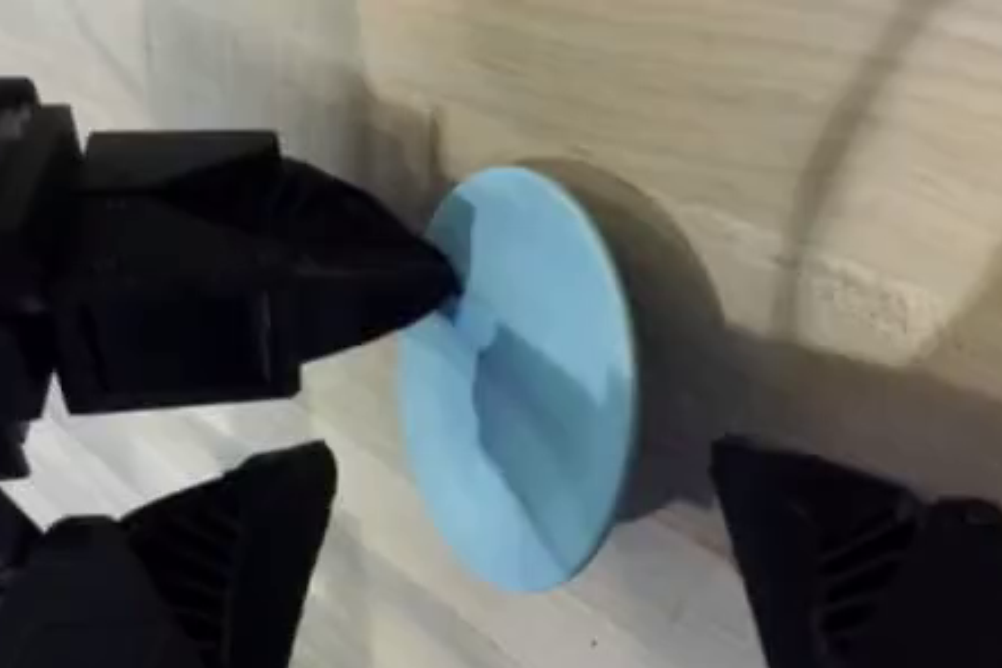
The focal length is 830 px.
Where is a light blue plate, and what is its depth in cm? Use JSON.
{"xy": [519, 364], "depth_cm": 22.6}
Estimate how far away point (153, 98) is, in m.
0.34
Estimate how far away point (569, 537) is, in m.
0.21
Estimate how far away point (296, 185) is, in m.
0.24
